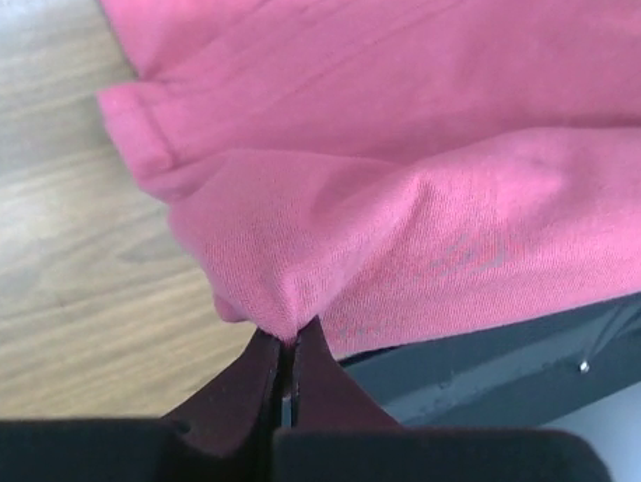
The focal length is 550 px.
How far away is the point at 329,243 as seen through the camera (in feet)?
0.444

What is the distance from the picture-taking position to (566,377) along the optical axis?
426 millimetres

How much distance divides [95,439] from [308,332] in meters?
0.090

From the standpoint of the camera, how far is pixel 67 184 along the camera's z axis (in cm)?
26.0

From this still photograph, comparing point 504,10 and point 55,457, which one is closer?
point 55,457

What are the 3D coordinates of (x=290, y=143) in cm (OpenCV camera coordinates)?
(-1.3, -4.3, 24.5)

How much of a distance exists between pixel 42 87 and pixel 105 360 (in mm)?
147

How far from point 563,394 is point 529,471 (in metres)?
0.452

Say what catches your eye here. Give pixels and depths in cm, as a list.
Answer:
- cloth [494,119]: 23.1 cm

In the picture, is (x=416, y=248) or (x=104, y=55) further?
(x=104, y=55)

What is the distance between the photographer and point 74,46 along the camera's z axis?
240 mm

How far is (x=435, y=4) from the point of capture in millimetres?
263

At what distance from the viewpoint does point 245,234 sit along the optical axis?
13.6 centimetres

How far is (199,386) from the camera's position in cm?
32.7

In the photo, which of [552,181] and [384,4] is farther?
[384,4]

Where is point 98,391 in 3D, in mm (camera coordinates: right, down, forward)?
(-126, 85, 307)

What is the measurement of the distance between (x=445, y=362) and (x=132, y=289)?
0.216m

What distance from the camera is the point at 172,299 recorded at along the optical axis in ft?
0.984
